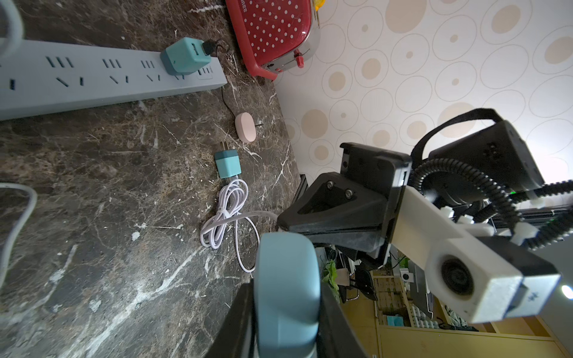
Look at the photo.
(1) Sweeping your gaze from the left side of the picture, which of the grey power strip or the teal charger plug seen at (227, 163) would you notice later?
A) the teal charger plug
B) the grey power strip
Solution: A
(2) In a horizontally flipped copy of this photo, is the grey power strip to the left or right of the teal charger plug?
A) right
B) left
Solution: A
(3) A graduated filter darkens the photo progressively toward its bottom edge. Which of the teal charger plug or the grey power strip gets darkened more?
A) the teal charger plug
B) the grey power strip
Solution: A
